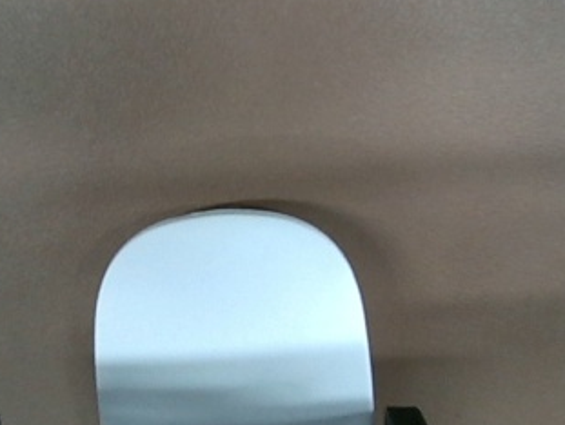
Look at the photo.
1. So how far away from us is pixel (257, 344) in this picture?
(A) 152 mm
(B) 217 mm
A
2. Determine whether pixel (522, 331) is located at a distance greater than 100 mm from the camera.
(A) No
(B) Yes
B
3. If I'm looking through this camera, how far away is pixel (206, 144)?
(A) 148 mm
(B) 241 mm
A
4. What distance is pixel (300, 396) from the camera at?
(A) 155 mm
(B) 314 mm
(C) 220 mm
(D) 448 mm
A
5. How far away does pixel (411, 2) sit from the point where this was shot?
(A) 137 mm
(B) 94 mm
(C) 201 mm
A
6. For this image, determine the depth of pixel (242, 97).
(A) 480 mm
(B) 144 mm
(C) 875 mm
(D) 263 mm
B
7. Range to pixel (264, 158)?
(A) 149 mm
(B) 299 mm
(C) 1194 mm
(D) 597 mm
A
